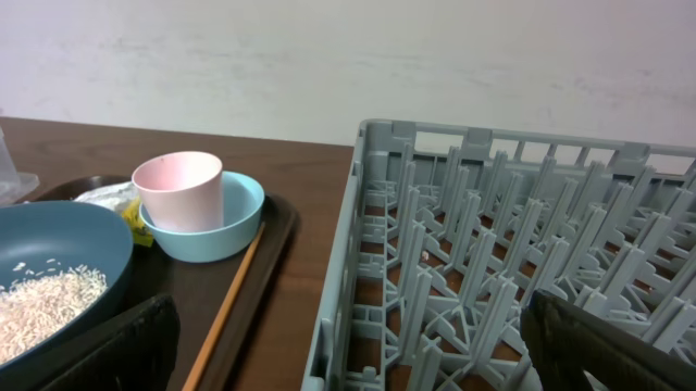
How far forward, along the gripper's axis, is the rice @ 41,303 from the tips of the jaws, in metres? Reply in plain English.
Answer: Ignoring sideways offset, the rice @ 41,303 is ahead of the fingertips along the tool axis by 0.149 m.
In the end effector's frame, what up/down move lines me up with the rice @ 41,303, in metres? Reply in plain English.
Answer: The TCP, moving up or down in the gripper's frame to center on the rice @ 41,303, needs to go 0.129 m down.
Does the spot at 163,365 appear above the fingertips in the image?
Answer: No.
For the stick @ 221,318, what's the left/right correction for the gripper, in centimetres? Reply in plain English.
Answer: Lining my fingers up with the stick @ 221,318 takes a sideways move of 10.1 cm to the left.
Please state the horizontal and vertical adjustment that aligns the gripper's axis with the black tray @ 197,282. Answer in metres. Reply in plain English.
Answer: The alignment correction needed for the black tray @ 197,282 in the gripper's frame is 0.136 m to the left and 0.137 m down.
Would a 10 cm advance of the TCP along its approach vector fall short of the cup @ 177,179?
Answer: Yes.
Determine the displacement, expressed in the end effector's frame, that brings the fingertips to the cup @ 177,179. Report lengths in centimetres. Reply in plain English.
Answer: Measured from the fingertips in gripper coordinates, the cup @ 177,179 lies 16.7 cm to the left, 6.1 cm down and 25.0 cm forward.
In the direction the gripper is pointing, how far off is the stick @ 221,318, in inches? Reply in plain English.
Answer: The remaining forward travel before the fingers are even with the stick @ 221,318 is 5.7 in.
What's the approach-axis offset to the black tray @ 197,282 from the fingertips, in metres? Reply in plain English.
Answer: The along-axis distance from the fingertips to the black tray @ 197,282 works out to 0.186 m.
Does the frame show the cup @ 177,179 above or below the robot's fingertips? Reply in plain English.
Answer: The cup @ 177,179 appears above the robot's fingertips in the frame.
